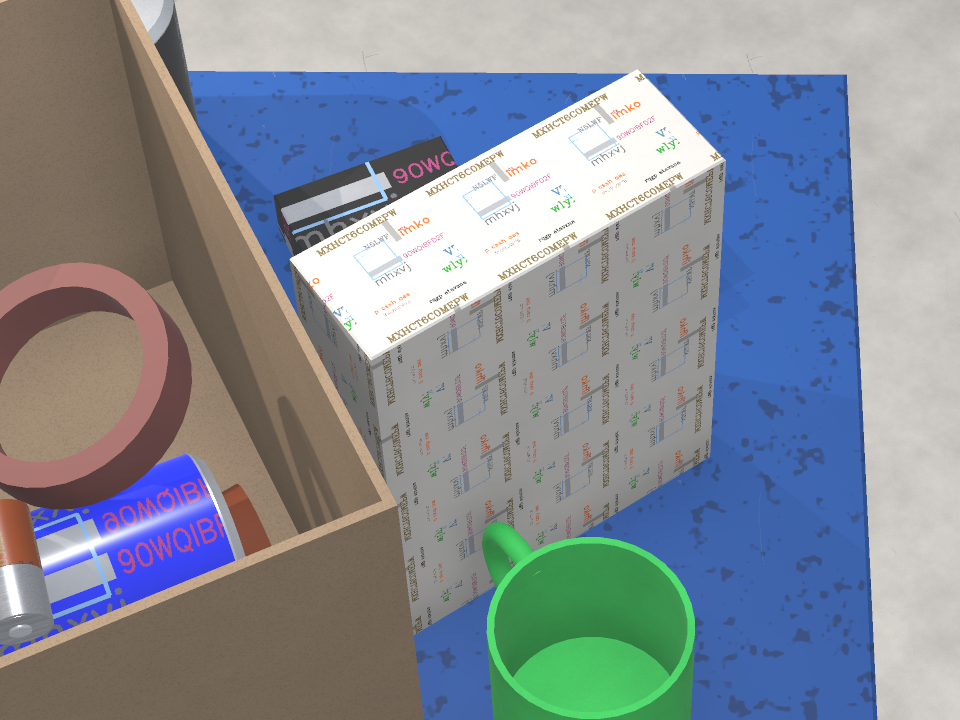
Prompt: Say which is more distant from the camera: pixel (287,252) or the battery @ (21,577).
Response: pixel (287,252)

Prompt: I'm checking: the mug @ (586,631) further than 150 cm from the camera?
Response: no

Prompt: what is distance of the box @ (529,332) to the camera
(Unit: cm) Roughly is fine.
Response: 105

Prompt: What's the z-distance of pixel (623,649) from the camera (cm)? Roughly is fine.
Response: 116

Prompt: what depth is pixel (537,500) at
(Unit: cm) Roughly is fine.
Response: 115

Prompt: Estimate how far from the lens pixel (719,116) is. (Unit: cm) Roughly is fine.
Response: 134

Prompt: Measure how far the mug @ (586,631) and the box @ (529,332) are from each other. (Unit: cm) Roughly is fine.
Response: 17

